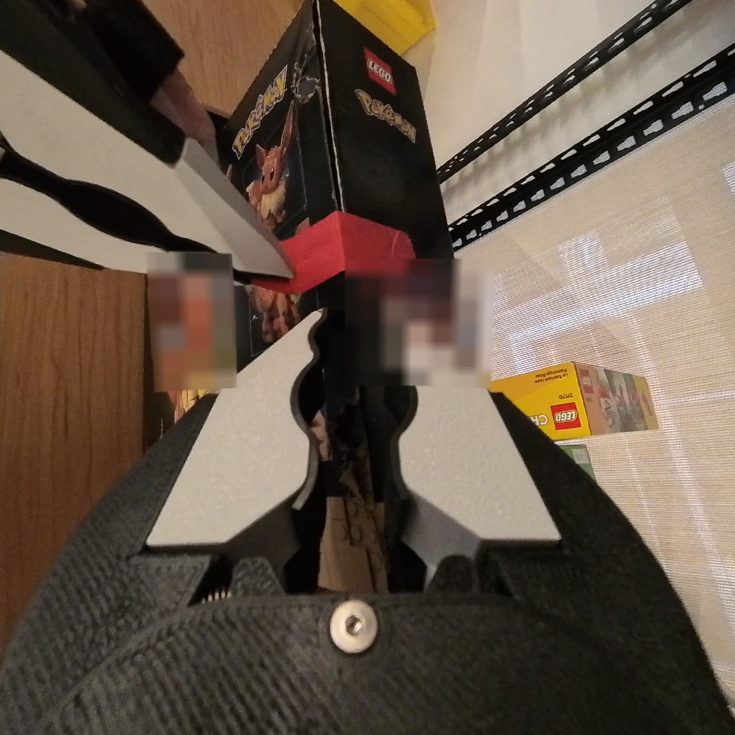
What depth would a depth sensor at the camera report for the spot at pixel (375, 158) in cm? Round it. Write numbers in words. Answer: Eighteen centimetres.
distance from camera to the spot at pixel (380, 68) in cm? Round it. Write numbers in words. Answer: Twenty centimetres.
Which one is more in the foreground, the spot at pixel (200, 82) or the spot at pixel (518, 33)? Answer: The spot at pixel (200, 82).
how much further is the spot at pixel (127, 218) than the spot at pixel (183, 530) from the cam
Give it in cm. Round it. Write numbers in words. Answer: Six centimetres.
